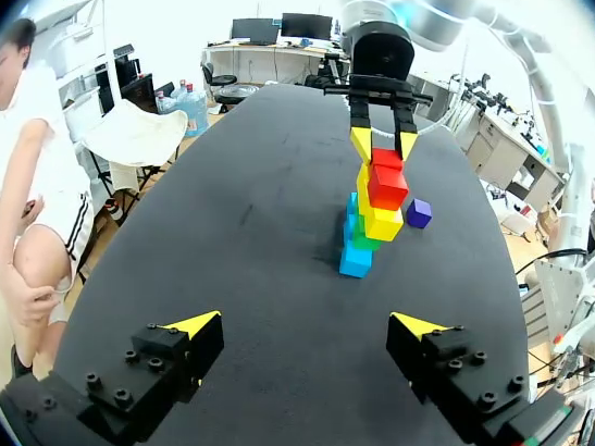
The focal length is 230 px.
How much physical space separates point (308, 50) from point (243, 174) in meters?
2.29

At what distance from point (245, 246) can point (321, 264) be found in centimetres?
9.7

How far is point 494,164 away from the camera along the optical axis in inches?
56.78

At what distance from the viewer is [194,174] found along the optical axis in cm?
36.2

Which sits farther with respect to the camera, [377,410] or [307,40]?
[307,40]

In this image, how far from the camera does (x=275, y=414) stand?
15.9 cm

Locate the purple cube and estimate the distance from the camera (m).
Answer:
(419, 212), 0.310 m

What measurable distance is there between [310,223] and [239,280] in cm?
12.3

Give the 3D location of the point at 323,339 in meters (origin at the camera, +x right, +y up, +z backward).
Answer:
(0.026, -0.121, -0.214)

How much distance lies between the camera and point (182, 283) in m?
0.24

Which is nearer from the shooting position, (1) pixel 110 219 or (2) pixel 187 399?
(2) pixel 187 399

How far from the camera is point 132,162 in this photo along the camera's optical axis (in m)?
0.88

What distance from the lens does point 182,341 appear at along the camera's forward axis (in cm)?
6.7

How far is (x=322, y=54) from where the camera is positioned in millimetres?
1886

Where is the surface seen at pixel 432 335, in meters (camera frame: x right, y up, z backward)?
(0.049, -0.041, -0.065)

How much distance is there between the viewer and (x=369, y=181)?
0.23 m

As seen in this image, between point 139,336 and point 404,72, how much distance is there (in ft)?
1.06

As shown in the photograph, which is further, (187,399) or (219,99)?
(219,99)
